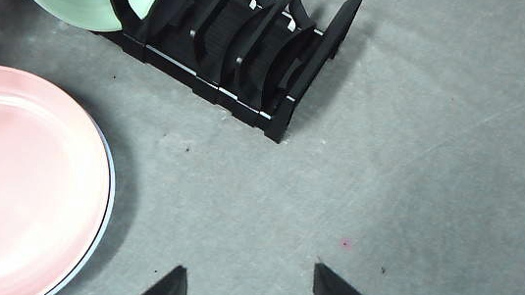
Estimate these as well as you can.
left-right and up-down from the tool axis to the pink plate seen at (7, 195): 7.7 inches to the left, then 2.9 inches down
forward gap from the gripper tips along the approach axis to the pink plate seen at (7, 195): 8.9 inches
